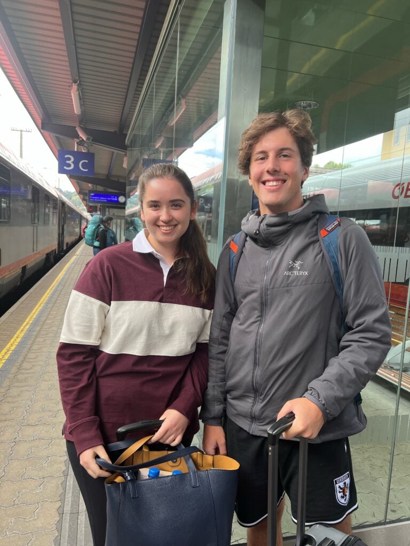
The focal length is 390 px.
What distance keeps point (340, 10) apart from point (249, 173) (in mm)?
2652

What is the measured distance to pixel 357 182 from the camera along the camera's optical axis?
112 inches

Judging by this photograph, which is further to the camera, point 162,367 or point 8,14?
point 8,14

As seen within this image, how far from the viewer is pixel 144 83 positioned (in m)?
7.51

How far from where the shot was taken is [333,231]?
145 centimetres

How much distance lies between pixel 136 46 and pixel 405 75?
4922 mm

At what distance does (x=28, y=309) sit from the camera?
8492 millimetres

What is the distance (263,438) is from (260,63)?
2.36m

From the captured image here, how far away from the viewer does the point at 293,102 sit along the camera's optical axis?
3541mm

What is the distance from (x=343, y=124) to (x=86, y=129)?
9.85 meters

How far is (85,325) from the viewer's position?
153 centimetres

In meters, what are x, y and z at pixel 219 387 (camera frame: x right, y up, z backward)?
(0.06, -0.50, -1.70)

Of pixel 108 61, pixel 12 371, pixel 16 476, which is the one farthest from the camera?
pixel 108 61

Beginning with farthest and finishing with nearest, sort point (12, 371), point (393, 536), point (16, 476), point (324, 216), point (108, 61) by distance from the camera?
1. point (108, 61)
2. point (12, 371)
3. point (16, 476)
4. point (393, 536)
5. point (324, 216)

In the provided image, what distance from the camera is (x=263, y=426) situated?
1540 mm

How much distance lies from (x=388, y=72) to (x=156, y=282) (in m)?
2.58

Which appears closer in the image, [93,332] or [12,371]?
[93,332]

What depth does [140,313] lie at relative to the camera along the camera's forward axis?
1.58 meters

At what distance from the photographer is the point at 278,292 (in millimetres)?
1503

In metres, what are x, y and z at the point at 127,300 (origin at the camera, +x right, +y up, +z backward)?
(-0.31, -0.11, -1.57)

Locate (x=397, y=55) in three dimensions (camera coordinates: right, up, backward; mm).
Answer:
(1456, 1646, -2949)

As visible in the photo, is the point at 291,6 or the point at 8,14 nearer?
the point at 291,6

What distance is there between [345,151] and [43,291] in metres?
9.54
